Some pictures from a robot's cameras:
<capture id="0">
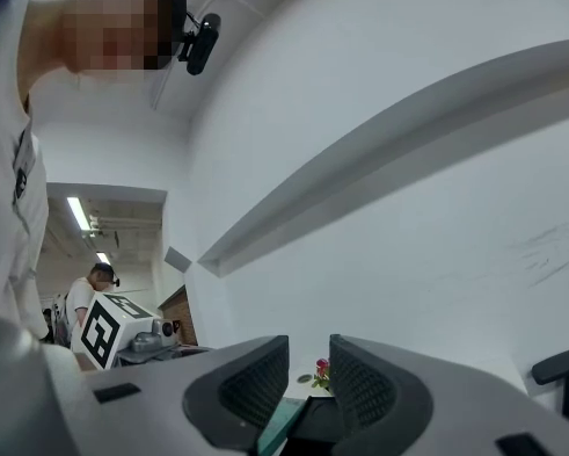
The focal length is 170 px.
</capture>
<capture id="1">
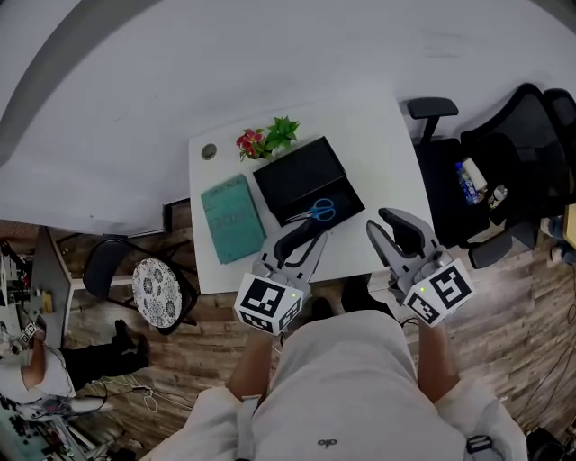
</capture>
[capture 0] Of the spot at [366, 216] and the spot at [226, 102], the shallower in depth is the spot at [366, 216].
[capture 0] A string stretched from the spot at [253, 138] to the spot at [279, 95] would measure 8.1in.
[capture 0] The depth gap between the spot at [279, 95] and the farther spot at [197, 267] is 19.6in.
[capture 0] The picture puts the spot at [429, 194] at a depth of 14.9in.
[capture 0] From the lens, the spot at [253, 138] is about 28.5in away.
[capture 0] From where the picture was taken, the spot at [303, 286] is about 26.2in away.
